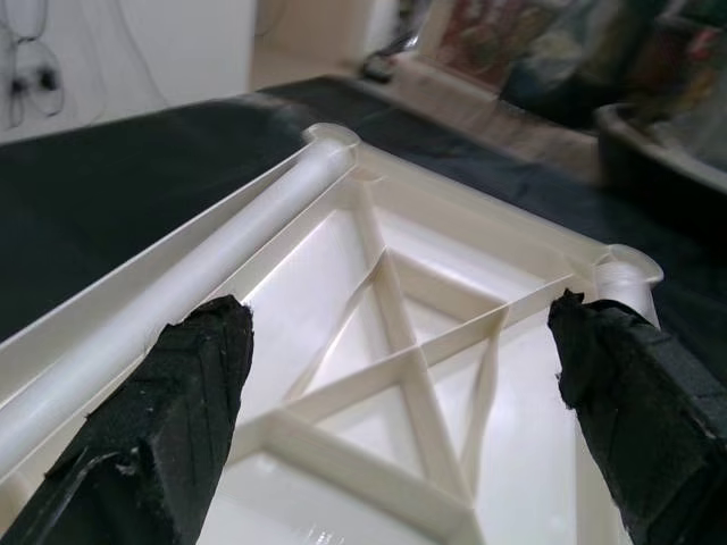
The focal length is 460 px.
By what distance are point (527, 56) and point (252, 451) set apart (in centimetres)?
92.9

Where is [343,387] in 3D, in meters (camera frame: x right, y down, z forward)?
(-0.009, 0.057, 0.211)

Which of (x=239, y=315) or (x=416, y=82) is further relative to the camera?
(x=416, y=82)

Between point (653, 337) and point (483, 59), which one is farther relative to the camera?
point (483, 59)

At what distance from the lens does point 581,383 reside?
0.09 m

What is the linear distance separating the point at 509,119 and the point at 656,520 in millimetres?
929

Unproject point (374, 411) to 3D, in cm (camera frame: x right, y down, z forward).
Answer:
(0.5, 7.0, 21.7)

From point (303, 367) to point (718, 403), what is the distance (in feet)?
0.60

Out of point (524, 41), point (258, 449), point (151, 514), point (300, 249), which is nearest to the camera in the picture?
point (151, 514)

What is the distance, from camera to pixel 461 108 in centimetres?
91.3

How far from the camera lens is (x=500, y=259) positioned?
34.4 cm

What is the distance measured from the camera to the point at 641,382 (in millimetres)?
73

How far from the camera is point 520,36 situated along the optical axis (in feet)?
2.89

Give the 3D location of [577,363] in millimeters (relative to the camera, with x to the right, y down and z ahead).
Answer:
(43, 20, 91)

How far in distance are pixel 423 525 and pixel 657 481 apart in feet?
0.44

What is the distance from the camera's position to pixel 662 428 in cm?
6.8

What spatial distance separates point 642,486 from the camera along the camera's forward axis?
0.07 metres

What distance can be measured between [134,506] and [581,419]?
80mm

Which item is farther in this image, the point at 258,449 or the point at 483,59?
the point at 483,59

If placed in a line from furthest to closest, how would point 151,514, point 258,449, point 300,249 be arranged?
point 300,249, point 258,449, point 151,514

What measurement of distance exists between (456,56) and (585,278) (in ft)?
2.33

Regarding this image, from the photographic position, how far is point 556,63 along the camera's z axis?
88.6cm

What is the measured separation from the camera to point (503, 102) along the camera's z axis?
0.91m
